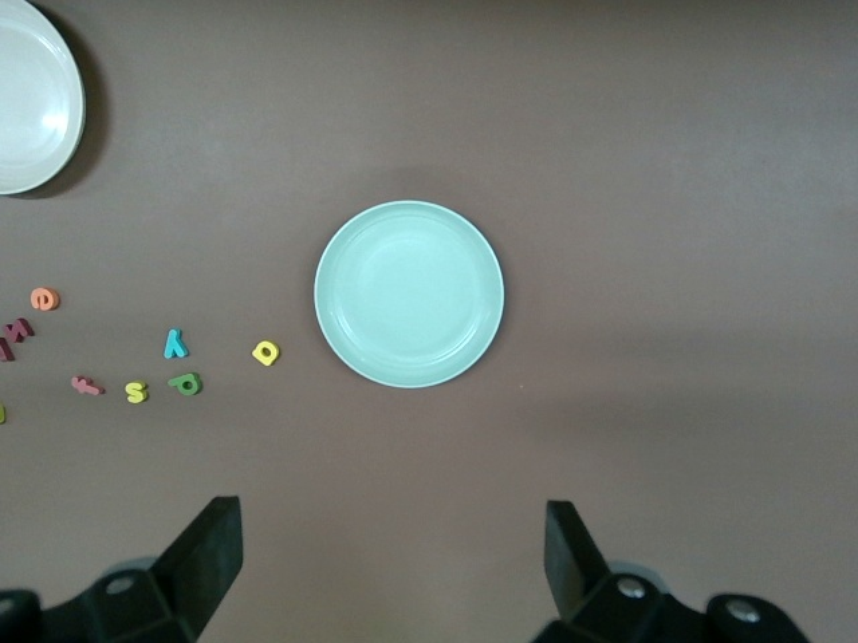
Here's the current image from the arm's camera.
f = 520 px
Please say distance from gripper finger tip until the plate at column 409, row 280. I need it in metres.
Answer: approximately 0.412 m
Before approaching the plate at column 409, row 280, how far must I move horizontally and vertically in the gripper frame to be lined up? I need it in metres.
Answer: left 0.010 m; up 0.060 m
